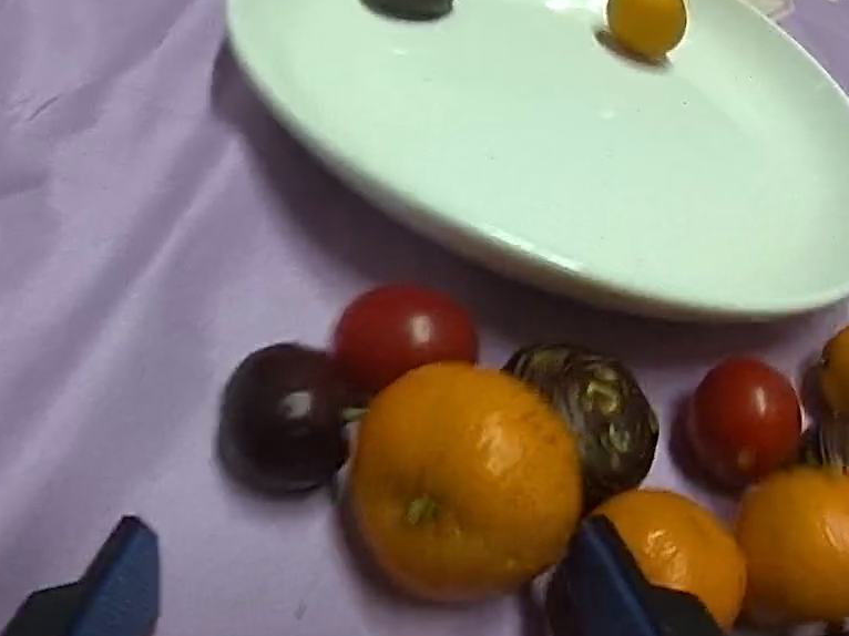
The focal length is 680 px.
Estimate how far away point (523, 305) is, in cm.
17.7
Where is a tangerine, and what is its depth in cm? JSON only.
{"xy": [462, 474], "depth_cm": 11.0}
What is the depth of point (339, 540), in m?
0.136
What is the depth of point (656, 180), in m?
0.211
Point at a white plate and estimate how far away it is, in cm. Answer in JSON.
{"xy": [715, 180], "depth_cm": 21.7}
